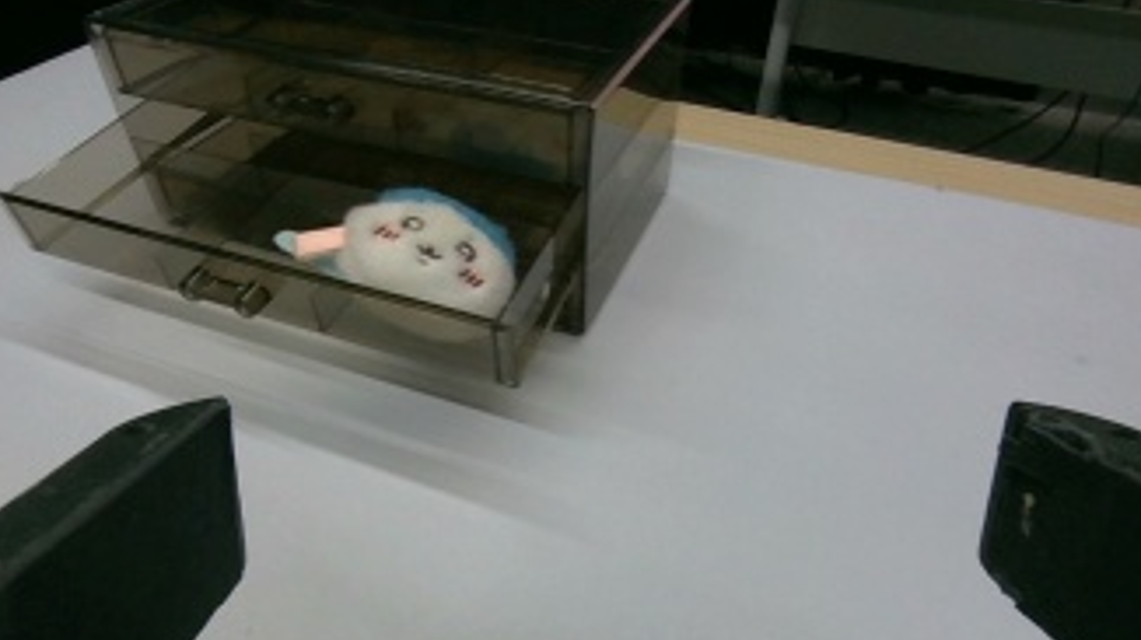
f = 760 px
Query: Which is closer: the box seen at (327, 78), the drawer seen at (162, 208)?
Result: The box
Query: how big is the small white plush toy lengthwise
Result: ~6.1 cm
